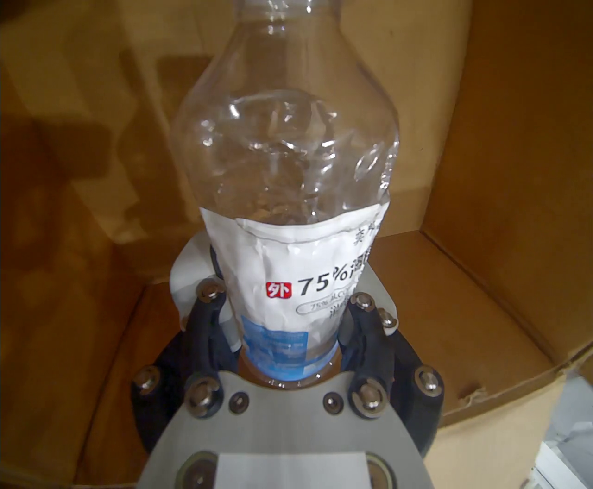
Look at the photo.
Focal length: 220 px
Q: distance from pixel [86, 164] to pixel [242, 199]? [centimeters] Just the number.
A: 16.6
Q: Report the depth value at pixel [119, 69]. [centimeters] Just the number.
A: 12.6
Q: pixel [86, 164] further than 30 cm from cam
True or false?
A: false
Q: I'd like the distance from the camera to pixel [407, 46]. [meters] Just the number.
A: 0.143
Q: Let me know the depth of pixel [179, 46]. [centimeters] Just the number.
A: 12.9
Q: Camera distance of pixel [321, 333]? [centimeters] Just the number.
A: 9.0
